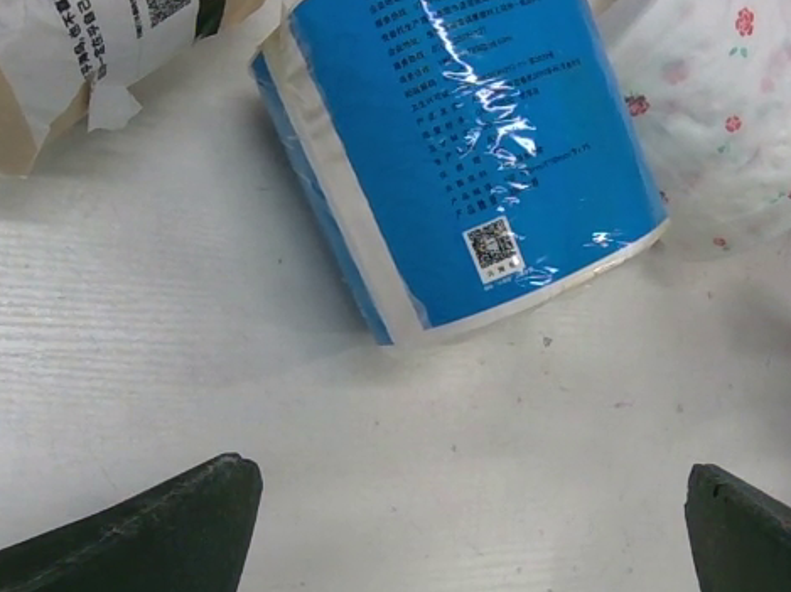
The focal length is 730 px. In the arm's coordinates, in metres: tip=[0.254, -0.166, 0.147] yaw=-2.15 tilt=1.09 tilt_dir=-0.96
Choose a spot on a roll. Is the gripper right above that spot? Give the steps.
Roll: at (441, 86)
Where the gripper would land: (257, 463)
Gap right in the picture ≈ 0.013 m
Gap up in the picture ≈ 0.102 m
Picture right, in the arm's axes = (cos(yaw), sin(yaw)) = (cos(-2.15), sin(-2.15)) = (-0.547, -0.837)
Picture up, in the arm's axes = (-sin(yaw), cos(yaw)) = (0.837, -0.547)
Move = gap right × picture right + gap up × picture up = 0.013 × (-0.547, -0.837) + 0.102 × (0.837, -0.547) = (0.078, -0.067) m
Goal = tip + move = (0.254, -0.166) + (0.078, -0.067) = (0.332, -0.233) m
Distance to move = √(0.078² + (-0.067)²) = 0.103 m
Lined up (within 0.02 m)? 0.103 ≥ 0.02, so no
